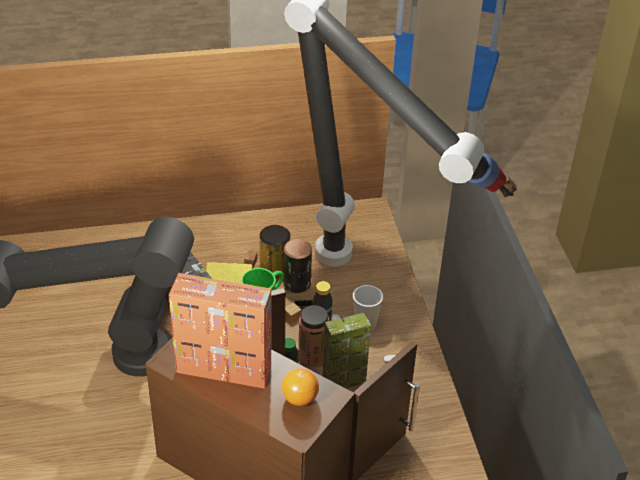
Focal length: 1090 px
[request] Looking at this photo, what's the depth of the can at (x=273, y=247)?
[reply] about 2.58 meters
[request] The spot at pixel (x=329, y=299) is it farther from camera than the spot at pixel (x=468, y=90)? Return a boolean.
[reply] false
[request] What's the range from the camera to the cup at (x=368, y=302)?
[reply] about 2.53 meters
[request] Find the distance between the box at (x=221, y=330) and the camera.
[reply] about 1.94 meters
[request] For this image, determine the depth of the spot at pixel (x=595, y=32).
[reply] about 5.29 meters
